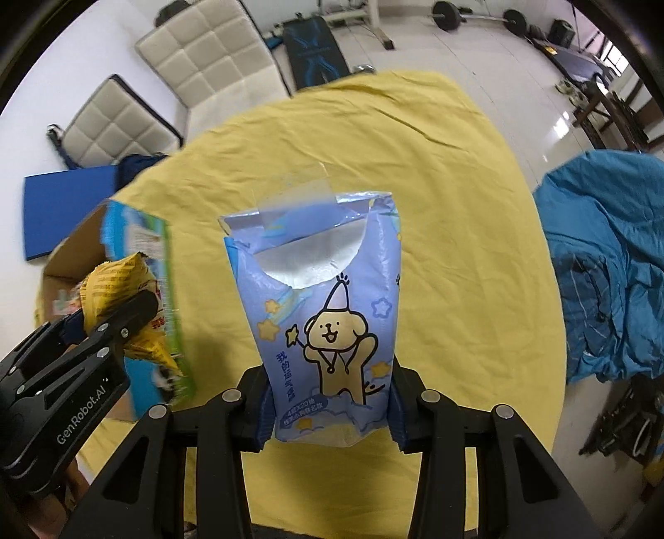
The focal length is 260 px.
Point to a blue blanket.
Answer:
(606,264)

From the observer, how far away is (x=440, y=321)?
0.238 metres

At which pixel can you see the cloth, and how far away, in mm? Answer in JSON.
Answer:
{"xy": [457, 207], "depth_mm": 242}

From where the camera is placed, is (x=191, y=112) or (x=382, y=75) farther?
(x=191, y=112)

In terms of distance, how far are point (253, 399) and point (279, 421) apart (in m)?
0.021

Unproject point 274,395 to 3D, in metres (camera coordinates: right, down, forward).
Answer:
(-0.021, 0.043, 0.088)

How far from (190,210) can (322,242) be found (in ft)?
0.996

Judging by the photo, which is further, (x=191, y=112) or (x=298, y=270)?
(x=191, y=112)

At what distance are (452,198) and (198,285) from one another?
321 millimetres

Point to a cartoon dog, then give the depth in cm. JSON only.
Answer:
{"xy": [328, 309], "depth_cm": 8.5}

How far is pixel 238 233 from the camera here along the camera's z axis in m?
0.088

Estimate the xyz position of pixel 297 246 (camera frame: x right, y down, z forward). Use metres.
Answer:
(-0.012, -0.012, 0.088)

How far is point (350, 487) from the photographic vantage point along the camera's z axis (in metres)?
0.239

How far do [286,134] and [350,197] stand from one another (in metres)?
0.265

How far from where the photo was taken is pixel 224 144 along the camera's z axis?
1.005 ft

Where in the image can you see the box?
(138, 249)

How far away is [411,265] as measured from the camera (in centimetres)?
24.9

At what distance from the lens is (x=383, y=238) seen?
8.8 centimetres

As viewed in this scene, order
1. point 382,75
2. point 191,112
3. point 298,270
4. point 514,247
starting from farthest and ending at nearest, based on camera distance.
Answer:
point 191,112, point 382,75, point 514,247, point 298,270

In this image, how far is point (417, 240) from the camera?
0.250 metres

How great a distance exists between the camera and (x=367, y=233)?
0.089m
